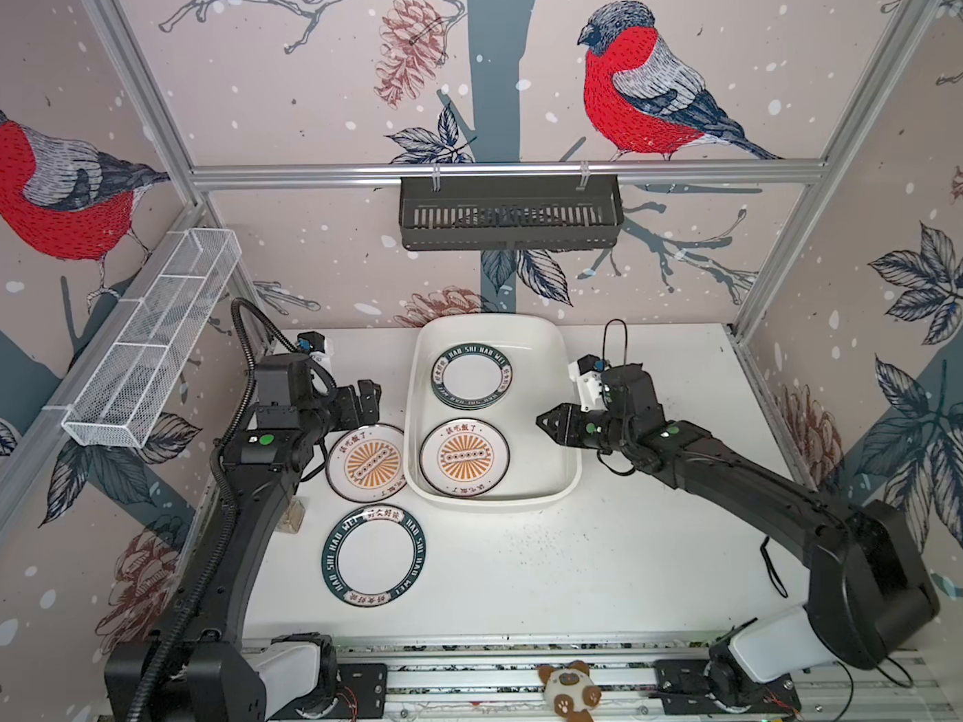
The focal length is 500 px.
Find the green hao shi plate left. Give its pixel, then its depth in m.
(373, 555), 0.876 m
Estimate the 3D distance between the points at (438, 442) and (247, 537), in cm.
55.8
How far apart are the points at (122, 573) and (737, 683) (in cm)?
91.7
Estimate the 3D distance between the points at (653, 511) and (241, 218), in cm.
100.8
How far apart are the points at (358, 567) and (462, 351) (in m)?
0.521
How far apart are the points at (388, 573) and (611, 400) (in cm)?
48.3
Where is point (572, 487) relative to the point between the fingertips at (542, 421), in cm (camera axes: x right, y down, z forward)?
5.4, 11.5, 1.0
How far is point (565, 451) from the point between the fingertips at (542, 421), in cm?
15.4
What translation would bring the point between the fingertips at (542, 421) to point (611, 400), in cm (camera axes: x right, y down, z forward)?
7.5, -4.6, -16.9
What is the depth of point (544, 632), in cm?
81.3
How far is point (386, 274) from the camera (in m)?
1.150
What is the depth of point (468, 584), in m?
0.847
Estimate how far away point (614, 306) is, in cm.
122.8
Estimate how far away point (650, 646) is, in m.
0.811
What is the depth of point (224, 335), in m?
1.120
